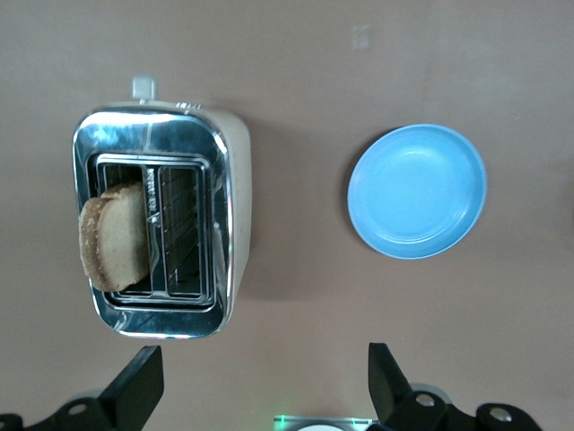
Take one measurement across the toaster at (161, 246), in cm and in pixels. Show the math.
Real size ≈ 24.9 cm
Edges: (161, 101), (161, 338)
Apparent size = 338 − 101 = 237 px
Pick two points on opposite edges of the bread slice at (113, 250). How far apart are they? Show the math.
Real size ≈ 9.7 cm
Edges: (109, 189), (117, 290)
Apparent size = √((117 − 109)² + (290 − 189)²) = 101 px
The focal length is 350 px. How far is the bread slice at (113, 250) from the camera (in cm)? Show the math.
Distance = focal length × real size / apparent size = 350 × 9.7 / 101 = 33.6 cm
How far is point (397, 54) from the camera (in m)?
0.466
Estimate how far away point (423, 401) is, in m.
0.102
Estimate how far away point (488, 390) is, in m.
0.629
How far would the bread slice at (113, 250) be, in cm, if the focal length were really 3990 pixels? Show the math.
Distance = focal length × real size / apparent size = 3990 × 9.7 / 101 = 383.2 cm
